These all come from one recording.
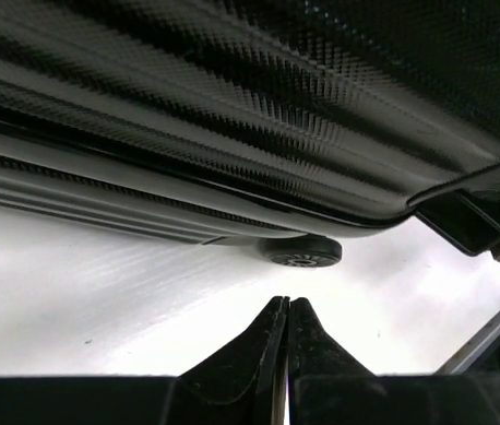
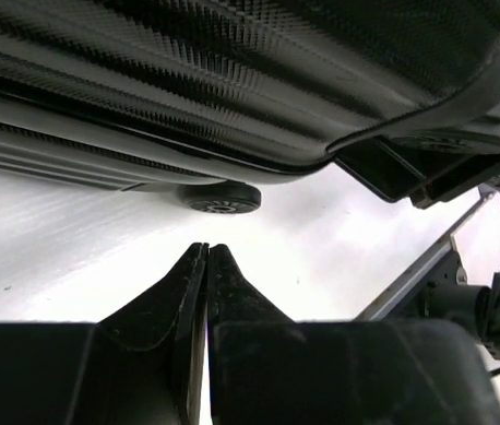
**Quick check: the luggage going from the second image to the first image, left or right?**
right

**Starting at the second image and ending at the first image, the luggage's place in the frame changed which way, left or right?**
right

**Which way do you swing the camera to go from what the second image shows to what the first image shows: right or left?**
left

